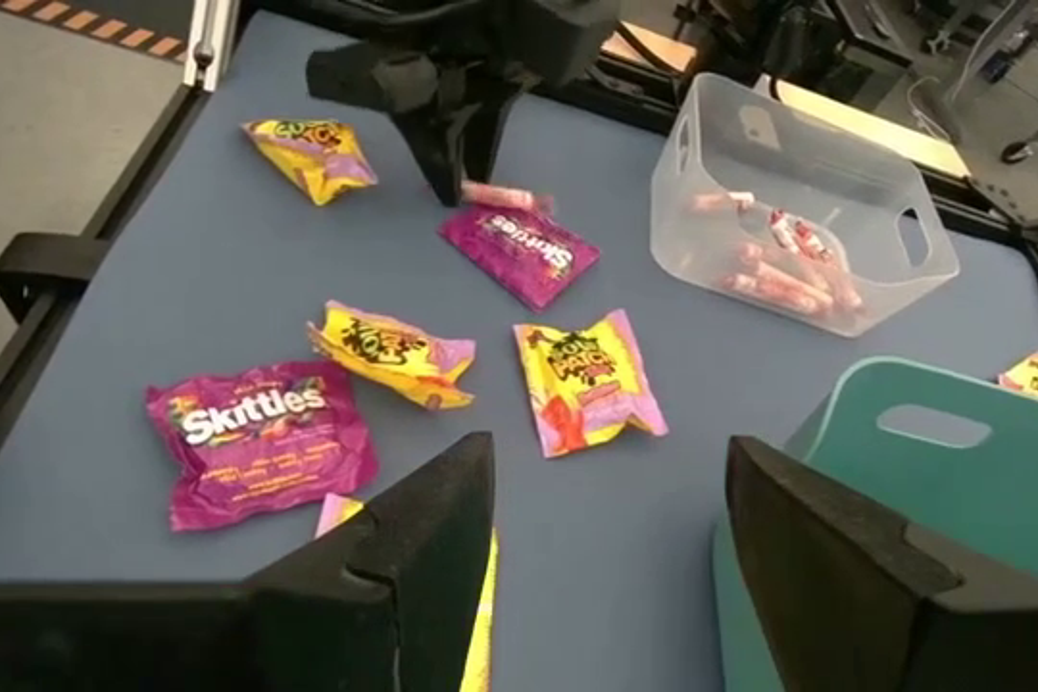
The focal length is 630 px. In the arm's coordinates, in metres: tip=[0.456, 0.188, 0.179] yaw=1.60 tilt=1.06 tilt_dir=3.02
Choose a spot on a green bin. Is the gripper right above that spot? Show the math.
Green bin: at (958, 502)
Spot straight below the gripper: (464, 674)
Gap right in the image ≈ 0.246 m
Gap up in the image ≈ 0.088 m
Image right, in the arm's axes = (cos(yaw), sin(yaw)) = (cos(1.60), sin(1.60)) = (-0.029, 1.000)
Image up, in the arm's axes = (-sin(yaw), cos(yaw)) = (-1.000, -0.029)
Move = gap right * image right + gap up * image up = 0.246 * (-0.029, 1.000) + 0.088 * (-1.000, -0.029) = (-0.095, 0.243) m
New position = tip + move = (0.456, 0.188) + (-0.095, 0.243) = (0.361, 0.431) m
Length of the move = sqrt((-0.095)^2 + 0.243^2) = 0.261 m
Lined up (within 0.02 m)? 0.261 >= 0.02, so no
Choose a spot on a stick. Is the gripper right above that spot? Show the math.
Stick: at (500, 198)
Spot straight below the gripper: (464, 674)
Gap right in the image ≈ -0.008 m (as if seen from straight overhead; perspective puts the point's pixel right of the landing spot)
Gap up in the image ≈ 0.276 m
Image right, in the arm's axes = (cos(yaw), sin(yaw)) = (cos(1.60), sin(1.60)) = (-0.029, 1.000)
Image up, in the arm's axes = (-sin(yaw), cos(yaw)) = (-1.000, -0.029)
Move = gap right * image right + gap up * image up = -0.008 * (-0.029, 1.000) + 0.276 * (-1.000, -0.029) = (-0.276, -0.016) m
New position = tip + move = (0.456, 0.188) + (-0.276, -0.016) = (0.180, 0.172) m
Length of the move = sqrt((-0.276)^2 + (-0.016)^2) = 0.276 m
Lined up (within 0.02 m)? 0.276 >= 0.02, so no
